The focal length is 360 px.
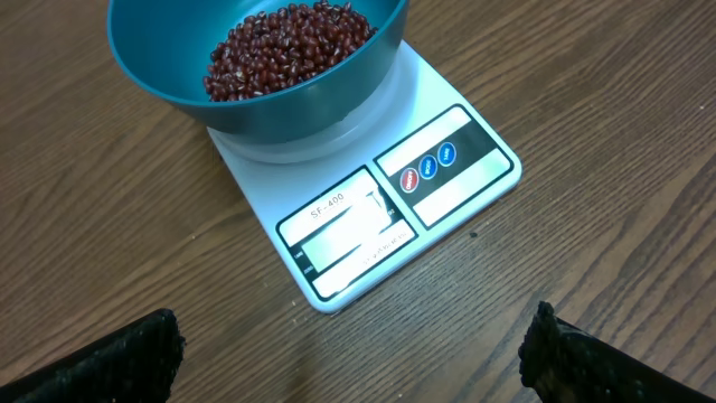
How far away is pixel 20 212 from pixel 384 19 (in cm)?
31.3

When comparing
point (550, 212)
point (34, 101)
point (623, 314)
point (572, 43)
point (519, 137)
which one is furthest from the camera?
point (34, 101)

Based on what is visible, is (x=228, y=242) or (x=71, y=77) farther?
(x=71, y=77)

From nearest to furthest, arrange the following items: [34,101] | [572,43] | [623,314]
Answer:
[623,314]
[572,43]
[34,101]

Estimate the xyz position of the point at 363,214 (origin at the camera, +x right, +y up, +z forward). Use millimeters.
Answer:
(2, -7, 219)

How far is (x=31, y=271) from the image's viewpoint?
0.855ft

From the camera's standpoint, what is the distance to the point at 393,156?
8.98 inches

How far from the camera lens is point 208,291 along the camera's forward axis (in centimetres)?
23.5

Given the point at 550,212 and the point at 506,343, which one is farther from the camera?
the point at 550,212

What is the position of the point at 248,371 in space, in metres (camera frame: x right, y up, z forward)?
(-0.065, -0.099, 0.213)

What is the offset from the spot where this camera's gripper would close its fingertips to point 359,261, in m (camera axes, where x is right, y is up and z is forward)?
(0.001, 0.000, 0.116)

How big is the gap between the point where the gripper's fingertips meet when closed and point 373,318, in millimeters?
124

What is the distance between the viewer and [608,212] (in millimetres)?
217

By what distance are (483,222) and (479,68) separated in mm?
120

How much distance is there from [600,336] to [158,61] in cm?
29.4

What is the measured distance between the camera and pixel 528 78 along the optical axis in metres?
0.26

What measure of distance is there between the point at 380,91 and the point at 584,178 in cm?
13.9

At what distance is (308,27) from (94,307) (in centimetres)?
23.5

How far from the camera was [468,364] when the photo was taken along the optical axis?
198mm

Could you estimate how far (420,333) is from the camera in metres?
0.21

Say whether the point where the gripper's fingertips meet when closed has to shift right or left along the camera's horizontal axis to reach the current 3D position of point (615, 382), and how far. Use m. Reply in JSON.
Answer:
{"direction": "right", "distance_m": 0.048}

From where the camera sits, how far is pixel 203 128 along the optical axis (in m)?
0.29

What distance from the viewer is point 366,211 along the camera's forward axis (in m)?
0.22

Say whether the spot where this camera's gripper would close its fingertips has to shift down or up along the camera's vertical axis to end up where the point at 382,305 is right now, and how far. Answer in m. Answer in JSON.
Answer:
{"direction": "down", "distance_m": 0.027}

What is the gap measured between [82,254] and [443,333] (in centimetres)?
25.6

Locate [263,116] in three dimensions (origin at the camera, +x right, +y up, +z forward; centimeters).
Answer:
(-4.4, 4.0, 16.8)

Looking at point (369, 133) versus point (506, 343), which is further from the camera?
point (369, 133)
